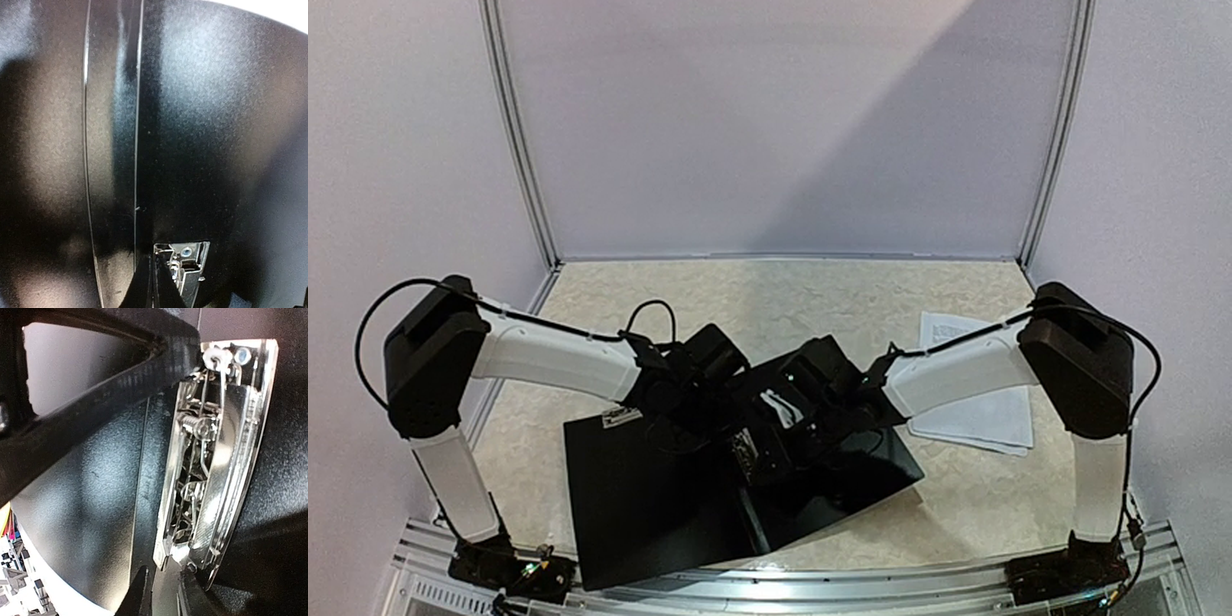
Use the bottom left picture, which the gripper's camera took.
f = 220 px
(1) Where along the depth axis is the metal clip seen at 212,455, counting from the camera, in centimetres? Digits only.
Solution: 8
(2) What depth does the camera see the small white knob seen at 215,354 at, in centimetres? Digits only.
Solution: 7
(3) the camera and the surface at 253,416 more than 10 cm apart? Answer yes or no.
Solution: no
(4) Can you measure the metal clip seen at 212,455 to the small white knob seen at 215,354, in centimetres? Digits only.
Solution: 4
